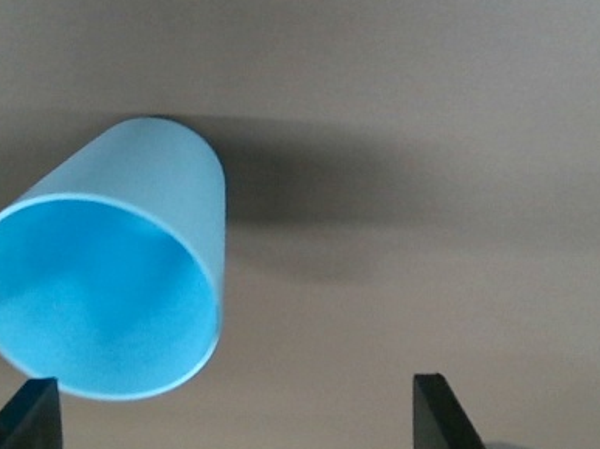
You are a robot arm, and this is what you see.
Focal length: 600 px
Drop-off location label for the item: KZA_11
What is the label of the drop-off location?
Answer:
The drop-off location label is KZA_11.
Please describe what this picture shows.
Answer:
Seen from a gripper's camera, an empty light blue cup is on the left, casting a shadow to the right across a plain greyish surface, with two dark gripper fingers at the bottom.
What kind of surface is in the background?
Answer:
It is a plain, smooth, greyish-beige surface.
How far back from the lens is the cup at (112, 287), in millimeters?
Answer:
228 millimeters
In this wrist-cam shot, is the cup at (112, 287) right of the fingers?
Answer:
no
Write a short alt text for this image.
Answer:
A light blue cup on a plain surface, with dark gripper tips at the bottom edge.
